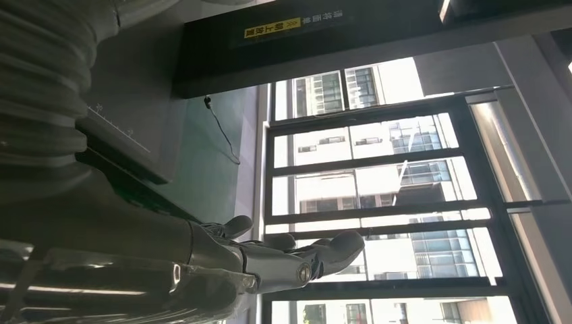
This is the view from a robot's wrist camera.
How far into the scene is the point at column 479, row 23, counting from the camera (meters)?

0.313 m.

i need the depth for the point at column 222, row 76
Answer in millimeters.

I'd estimate 390 mm.

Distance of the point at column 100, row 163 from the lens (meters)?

Close to 0.307 m.

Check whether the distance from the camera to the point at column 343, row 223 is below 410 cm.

yes

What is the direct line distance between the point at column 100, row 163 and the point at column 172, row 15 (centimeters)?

I get 24.2 cm.

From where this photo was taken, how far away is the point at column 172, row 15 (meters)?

I'd estimate 0.415 m.

